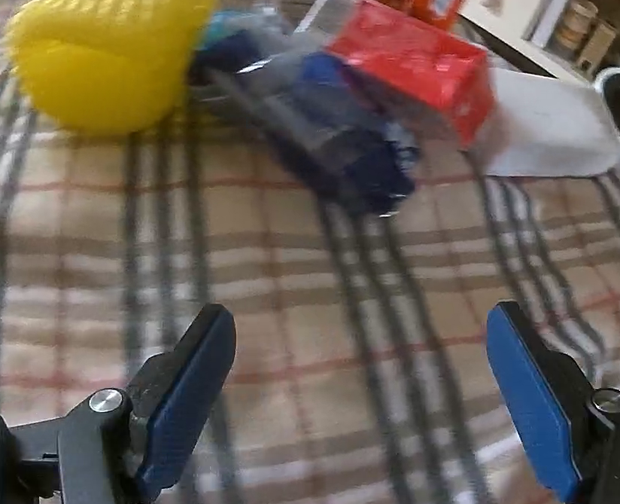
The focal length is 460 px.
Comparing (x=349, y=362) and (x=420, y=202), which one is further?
(x=420, y=202)

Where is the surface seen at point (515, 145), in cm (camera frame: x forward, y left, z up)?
(19.2, -9.3, 4.7)

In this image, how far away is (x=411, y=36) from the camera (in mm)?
170

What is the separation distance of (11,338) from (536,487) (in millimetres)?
188

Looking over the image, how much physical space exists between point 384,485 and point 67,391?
4.10 inches

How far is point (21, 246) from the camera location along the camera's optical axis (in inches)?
5.87

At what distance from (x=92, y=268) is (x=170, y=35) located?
0.09m

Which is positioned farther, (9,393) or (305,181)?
(305,181)

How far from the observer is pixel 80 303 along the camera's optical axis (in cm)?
14.7

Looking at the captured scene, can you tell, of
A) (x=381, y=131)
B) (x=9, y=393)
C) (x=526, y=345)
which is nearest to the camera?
(x=526, y=345)

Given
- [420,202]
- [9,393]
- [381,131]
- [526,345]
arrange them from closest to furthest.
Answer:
1. [526,345]
2. [9,393]
3. [381,131]
4. [420,202]

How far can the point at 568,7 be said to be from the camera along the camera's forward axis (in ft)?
3.47

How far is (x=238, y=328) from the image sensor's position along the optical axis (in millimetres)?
155

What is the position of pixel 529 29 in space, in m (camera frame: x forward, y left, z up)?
(1.159, -0.649, 0.651)

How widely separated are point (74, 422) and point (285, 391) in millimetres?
82

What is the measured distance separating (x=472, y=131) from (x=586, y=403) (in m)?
0.14

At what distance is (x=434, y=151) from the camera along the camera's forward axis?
0.21 meters

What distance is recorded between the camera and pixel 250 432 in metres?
0.14

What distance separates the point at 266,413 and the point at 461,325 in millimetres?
81

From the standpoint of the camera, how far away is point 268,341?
154mm

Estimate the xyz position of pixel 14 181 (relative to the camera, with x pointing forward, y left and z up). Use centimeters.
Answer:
(16.0, 12.1, 2.4)

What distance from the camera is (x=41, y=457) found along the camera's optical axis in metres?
0.07
